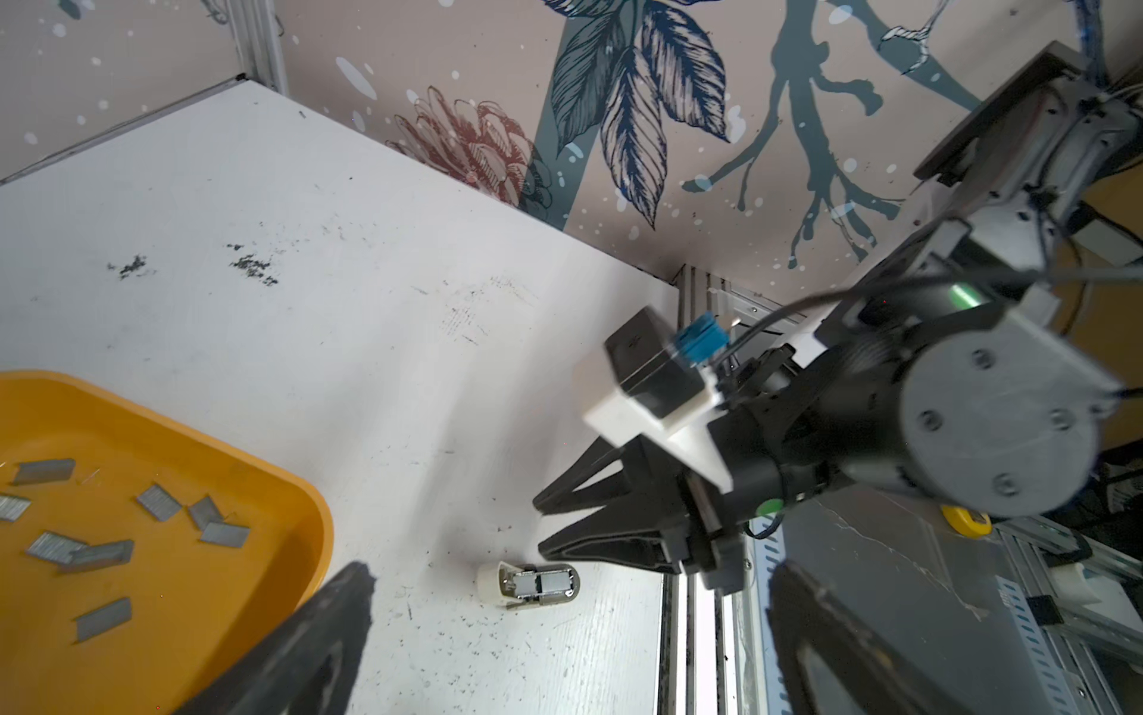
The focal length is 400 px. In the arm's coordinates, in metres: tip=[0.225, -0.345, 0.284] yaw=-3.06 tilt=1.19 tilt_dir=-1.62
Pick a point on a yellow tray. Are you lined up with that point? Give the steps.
Yellow tray: pixel (212, 597)
Where the gripper would land if it went straight down: (450, 673)
Offset right in the picture ≈ -0.163 m
Offset up in the picture ≈ 0.035 m
Picture right, in the arm's axes = (cos(yaw), sin(yaw)) = (cos(-3.06), sin(-3.06)) = (-0.997, -0.082)
Picture up, in the arm's axes = (-sin(yaw), cos(yaw)) = (0.082, -0.997)
Move = offset right × picture right + offset up × picture up = -0.163 × (-0.997, -0.082) + 0.035 × (0.082, -0.997) = (0.165, -0.022) m
New position = tip + move = (0.225, -0.345) + (0.165, -0.022) = (0.390, -0.367) m
Length of the move = √(0.165² + (-0.022)²) = 0.166 m
Lined up (within 0.02 m)? 0.166 ≥ 0.02, so no
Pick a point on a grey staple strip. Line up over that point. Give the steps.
Grey staple strip: pixel (109, 616)
Where the gripper would land if it went straight down: (450, 673)
Offset right in the picture ≈ -0.210 m
Offset up in the picture ≈ 0.023 m
Picture right, in the arm's axes = (cos(yaw), sin(yaw)) = (cos(-3.06), sin(-3.06)) = (-0.997, -0.082)
Picture up, in the arm's axes = (-sin(yaw), cos(yaw)) = (0.082, -0.997)
Move = offset right × picture right + offset up × picture up = -0.210 × (-0.997, -0.082) + 0.023 × (0.082, -0.997) = (0.211, -0.006) m
New position = tip + move = (0.225, -0.345) + (0.211, -0.006) = (0.436, -0.351) m
Length of the move = √(0.211² + (-0.006)²) = 0.211 m
Lined up to begin with (within 0.02 m)? 0.211 ≥ 0.02, so no
